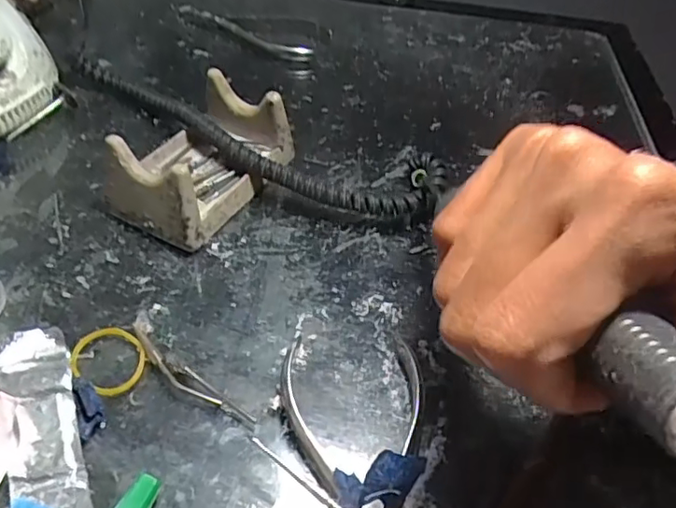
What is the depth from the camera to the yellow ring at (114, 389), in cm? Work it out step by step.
Opposite edges: (70, 359), (147, 359)
Actual span across the line of sight ≈ 3.3 cm
Apparent span = 147 - 70 = 77 px
Focal length ≈ 600 px
Distance = focal length · actual span / apparent span = 600 · 3.3 / 77 = 25.7 cm
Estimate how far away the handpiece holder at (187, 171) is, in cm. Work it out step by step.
Opposite edges: (133, 226), (273, 90)
Actual span across the line of sight ≈ 10.7 cm
Apparent span = √((273 - 133)² + (226 - 90)²) = 195 px
Distance = focal length · actual span / apparent span = 600 · 10.7 / 195 = 32.9 cm
